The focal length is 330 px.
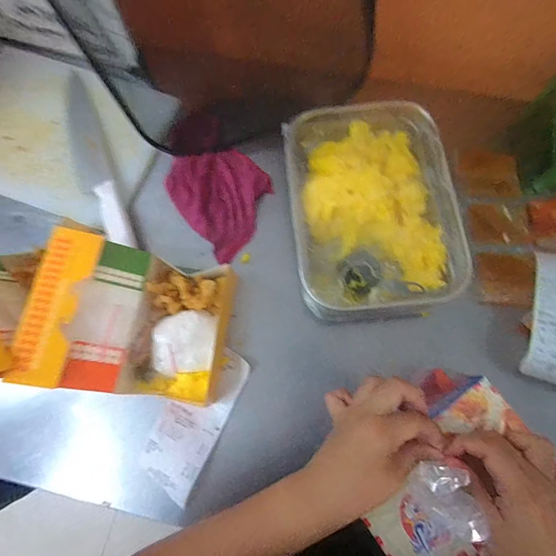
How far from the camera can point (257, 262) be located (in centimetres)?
48.0

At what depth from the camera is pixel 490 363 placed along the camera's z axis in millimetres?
467

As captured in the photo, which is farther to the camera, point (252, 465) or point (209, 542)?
point (252, 465)

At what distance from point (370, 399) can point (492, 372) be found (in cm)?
27.6

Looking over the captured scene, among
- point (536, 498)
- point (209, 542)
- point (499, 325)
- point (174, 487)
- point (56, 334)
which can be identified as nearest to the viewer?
point (536, 498)

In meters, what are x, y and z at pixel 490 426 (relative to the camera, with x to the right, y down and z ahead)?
(0.197, 0.137, 0.304)

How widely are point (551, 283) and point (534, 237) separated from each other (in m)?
0.09

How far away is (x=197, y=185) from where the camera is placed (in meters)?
0.50

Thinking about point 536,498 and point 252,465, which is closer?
point 536,498

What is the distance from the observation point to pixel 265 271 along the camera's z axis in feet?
1.57

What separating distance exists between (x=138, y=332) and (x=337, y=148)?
37.6 cm

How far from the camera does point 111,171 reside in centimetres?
49.8

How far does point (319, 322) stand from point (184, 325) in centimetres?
18.0

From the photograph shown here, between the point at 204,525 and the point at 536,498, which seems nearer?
the point at 536,498

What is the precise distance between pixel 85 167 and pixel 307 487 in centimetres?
52.0

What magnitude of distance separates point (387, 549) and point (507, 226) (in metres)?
0.42

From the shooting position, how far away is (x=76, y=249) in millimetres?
373

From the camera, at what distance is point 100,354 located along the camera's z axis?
38.3 cm

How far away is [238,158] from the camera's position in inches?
20.04

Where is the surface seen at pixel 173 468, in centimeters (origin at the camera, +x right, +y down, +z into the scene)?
(-12.8, 23.2, 40.2)

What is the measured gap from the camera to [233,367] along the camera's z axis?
443 mm

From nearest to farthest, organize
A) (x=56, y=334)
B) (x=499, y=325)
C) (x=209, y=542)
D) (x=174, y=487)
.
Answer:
(x=209, y=542) → (x=56, y=334) → (x=174, y=487) → (x=499, y=325)

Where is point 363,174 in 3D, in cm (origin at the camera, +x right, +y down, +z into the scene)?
(11.6, -14.0, 44.6)
